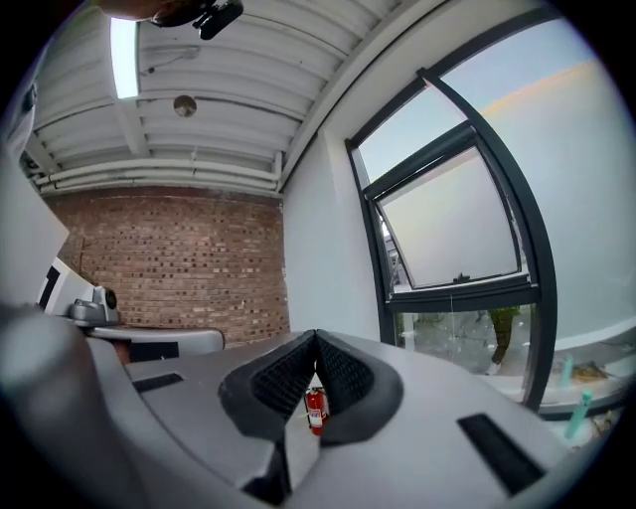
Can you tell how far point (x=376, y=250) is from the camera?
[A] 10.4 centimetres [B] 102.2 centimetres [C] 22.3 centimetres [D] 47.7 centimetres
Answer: B
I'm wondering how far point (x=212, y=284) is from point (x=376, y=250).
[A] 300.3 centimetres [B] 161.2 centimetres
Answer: B
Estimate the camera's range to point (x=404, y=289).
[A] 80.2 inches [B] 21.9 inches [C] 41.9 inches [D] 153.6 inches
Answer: C
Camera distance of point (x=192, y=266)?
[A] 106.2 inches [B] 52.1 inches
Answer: B
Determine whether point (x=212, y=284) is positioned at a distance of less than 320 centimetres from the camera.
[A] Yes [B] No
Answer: A
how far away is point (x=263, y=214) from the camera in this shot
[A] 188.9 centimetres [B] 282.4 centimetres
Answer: A
